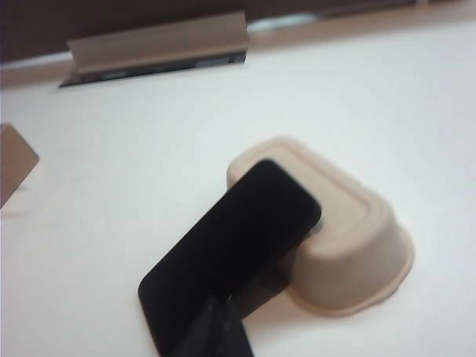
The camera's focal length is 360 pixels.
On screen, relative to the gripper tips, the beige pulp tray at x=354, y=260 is higher.
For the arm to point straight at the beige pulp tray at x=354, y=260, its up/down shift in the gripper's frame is 100 mm down.
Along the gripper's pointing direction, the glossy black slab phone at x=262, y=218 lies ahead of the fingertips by 153 mm.
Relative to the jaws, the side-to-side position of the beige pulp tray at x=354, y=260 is 76 mm right.
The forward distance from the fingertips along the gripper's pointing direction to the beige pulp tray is 122 mm.
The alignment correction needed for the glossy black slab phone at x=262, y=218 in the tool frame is 11 mm right and 89 mm down.
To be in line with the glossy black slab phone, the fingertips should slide 11 mm right.
